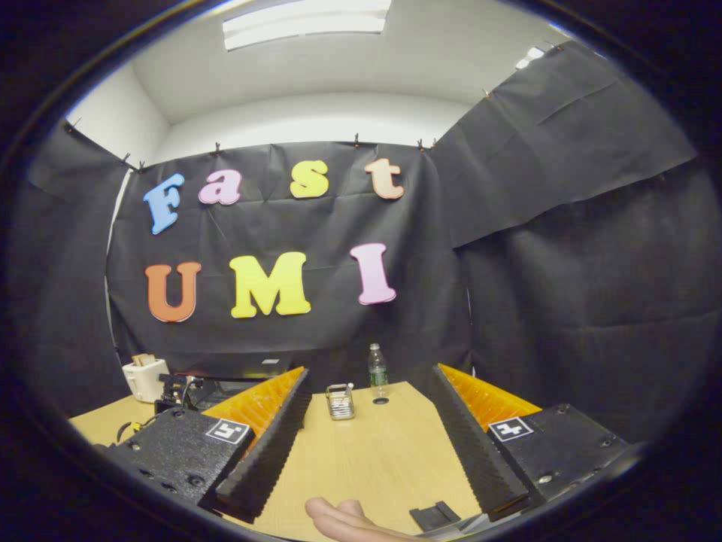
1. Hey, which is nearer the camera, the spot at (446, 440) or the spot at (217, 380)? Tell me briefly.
The spot at (446, 440).
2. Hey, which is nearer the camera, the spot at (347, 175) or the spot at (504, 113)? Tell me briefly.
The spot at (504, 113).
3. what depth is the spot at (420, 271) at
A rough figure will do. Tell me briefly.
About 116cm.
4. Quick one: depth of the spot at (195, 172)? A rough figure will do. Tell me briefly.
It's about 100cm away.
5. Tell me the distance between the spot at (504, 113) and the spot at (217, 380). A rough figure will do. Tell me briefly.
The distance is about 148cm.
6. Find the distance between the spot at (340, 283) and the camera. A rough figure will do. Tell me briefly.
It's about 108cm away.
